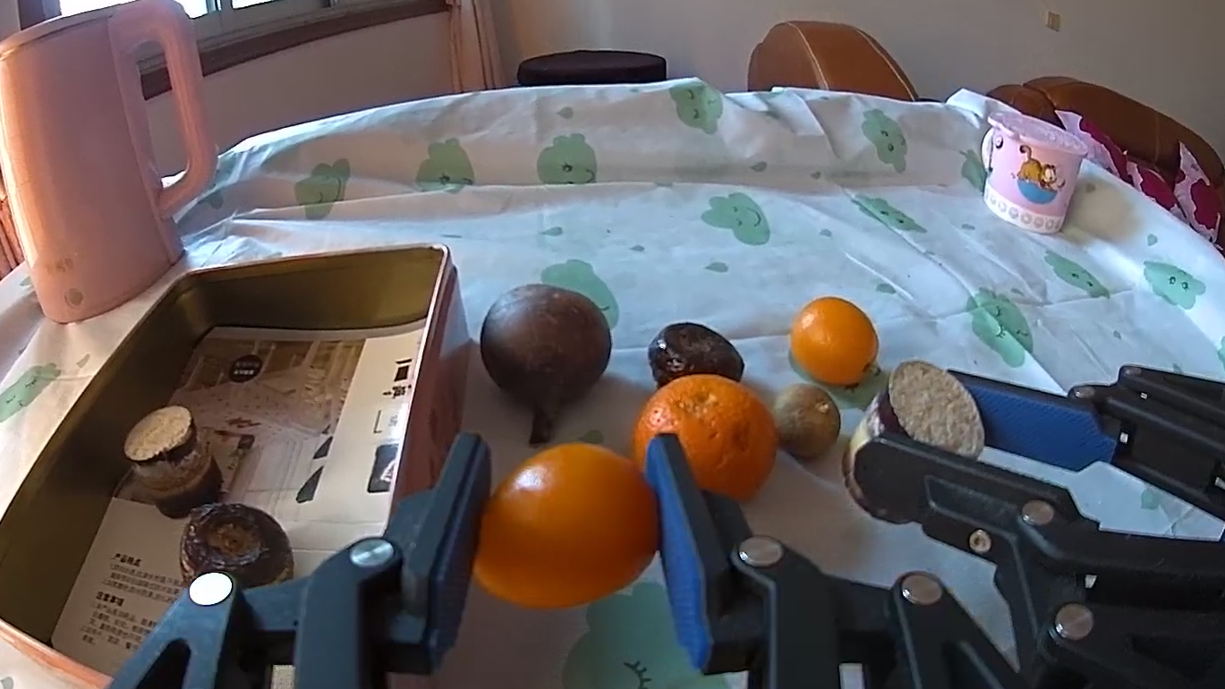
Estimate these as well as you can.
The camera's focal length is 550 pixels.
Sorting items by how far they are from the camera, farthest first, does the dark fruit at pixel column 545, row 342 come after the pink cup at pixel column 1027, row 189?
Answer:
yes
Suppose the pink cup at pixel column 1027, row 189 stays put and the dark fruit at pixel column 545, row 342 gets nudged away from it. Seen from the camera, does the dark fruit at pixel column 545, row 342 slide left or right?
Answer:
left
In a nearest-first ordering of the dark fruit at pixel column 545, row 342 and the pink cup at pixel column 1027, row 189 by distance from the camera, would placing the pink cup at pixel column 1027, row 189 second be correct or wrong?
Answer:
correct
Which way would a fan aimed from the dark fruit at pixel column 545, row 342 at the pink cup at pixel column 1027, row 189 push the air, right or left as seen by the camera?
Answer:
right
